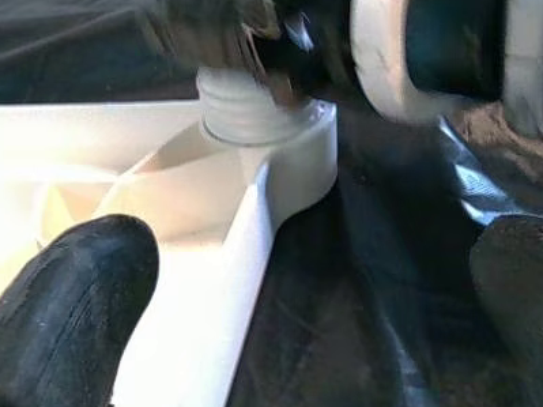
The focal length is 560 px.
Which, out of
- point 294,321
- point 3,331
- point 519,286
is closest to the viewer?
point 3,331

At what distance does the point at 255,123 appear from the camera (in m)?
0.180

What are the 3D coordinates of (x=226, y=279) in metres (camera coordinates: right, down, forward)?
(-0.012, 0.020, 0.145)

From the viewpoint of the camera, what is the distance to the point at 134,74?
11.93 inches

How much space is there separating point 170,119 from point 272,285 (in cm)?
7.6

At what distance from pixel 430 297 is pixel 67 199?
13.5 cm

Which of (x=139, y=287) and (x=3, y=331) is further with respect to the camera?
(x=139, y=287)

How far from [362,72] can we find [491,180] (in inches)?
4.06

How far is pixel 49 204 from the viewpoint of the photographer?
20.5 centimetres

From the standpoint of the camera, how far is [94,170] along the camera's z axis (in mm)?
216

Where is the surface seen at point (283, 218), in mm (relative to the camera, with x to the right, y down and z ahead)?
(4, 5, 201)

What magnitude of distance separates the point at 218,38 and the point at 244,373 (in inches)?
3.72

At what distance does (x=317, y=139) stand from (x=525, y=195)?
79 millimetres

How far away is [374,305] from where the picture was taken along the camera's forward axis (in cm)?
17.3

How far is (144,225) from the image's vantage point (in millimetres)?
98

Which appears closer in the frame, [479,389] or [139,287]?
[139,287]

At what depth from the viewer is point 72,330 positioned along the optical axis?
0.228 feet

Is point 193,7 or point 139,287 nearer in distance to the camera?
point 139,287

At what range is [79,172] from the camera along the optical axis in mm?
217

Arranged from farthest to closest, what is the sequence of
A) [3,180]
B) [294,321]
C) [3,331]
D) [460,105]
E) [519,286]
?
[3,180] > [294,321] > [460,105] > [519,286] > [3,331]

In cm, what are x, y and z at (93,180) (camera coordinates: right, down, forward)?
(-6.7, -0.9, 20.6)

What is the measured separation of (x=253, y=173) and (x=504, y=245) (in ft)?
0.334

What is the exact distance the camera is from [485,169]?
0.210 m
